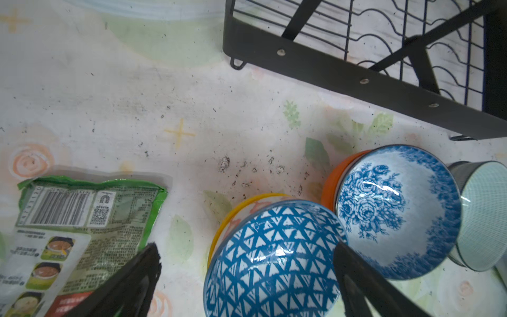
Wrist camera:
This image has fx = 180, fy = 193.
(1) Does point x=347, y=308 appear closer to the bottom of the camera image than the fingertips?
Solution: yes
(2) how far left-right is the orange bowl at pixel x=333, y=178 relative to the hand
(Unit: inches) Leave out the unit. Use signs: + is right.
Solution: +3.6
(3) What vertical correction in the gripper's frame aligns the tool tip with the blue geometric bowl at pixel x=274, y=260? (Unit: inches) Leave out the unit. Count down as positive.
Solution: +3.3
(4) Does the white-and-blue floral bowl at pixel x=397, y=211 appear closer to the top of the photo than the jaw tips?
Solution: yes
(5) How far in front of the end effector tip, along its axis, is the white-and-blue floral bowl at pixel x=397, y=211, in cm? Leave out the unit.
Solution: 9.1
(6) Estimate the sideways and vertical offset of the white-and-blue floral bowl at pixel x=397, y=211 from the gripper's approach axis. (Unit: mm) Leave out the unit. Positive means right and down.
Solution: +175, +60
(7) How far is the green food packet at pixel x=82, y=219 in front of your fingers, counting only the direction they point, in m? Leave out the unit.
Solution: 0.055
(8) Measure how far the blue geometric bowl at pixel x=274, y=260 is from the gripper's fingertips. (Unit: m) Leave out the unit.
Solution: 0.102
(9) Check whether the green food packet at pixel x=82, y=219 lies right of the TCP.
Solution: no
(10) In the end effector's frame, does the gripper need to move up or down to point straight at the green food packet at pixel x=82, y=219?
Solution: down
